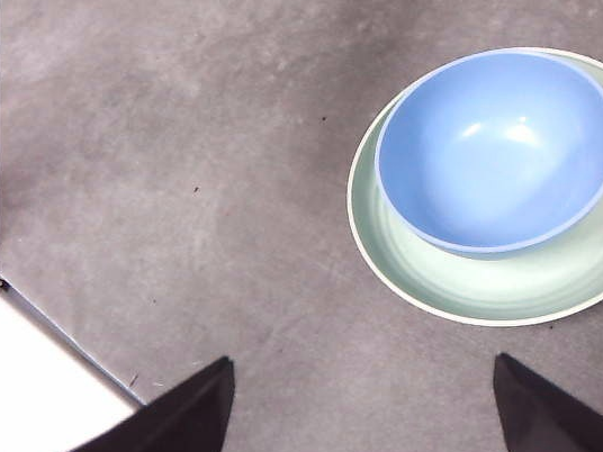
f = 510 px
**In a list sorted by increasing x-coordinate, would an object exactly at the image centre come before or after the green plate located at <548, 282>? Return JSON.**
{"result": "before"}

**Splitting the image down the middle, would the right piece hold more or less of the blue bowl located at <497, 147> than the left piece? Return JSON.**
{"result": "more"}

